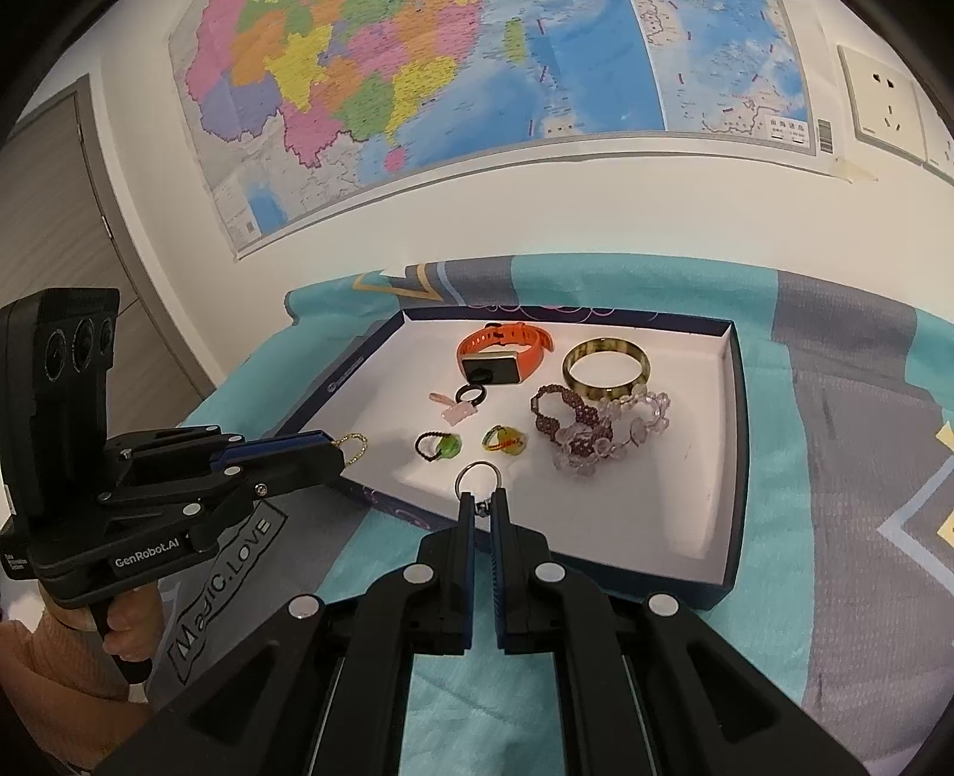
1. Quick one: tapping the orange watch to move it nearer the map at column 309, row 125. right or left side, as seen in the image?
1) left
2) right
2
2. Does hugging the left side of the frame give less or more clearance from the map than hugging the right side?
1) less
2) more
1
